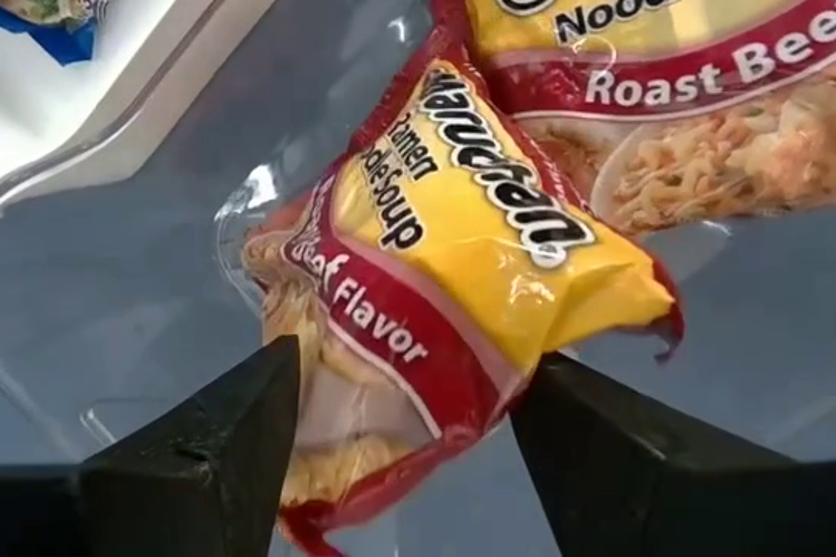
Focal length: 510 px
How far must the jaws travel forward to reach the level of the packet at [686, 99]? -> 47 mm.
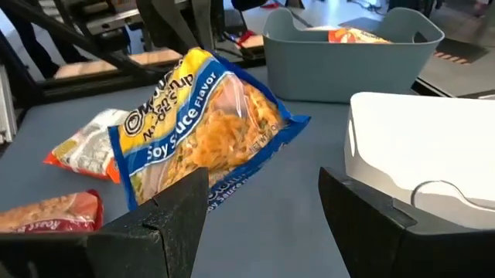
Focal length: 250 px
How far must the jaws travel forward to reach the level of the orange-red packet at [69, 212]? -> 129 mm.
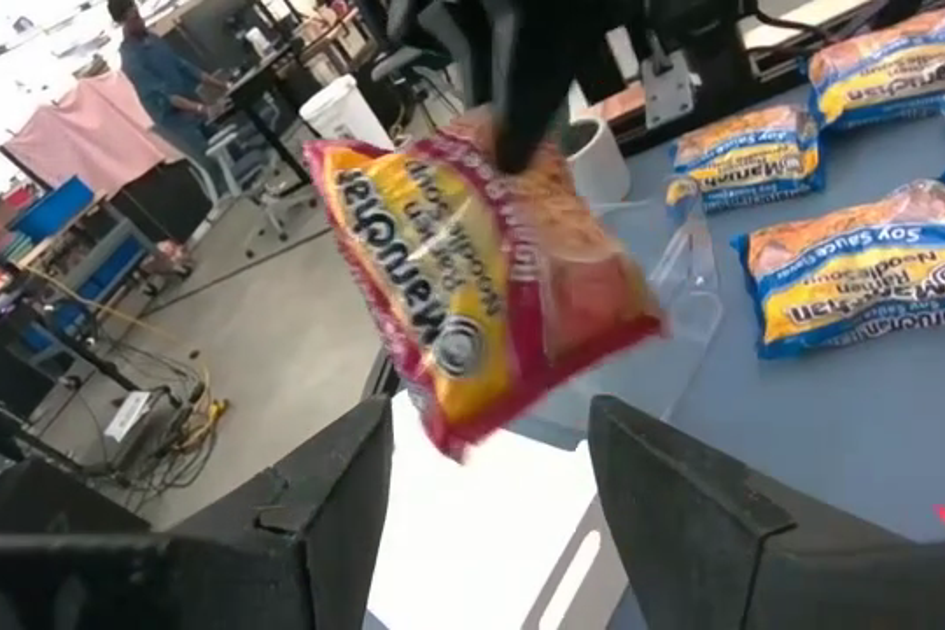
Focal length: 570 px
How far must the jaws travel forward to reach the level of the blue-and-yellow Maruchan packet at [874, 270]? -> 228 mm.
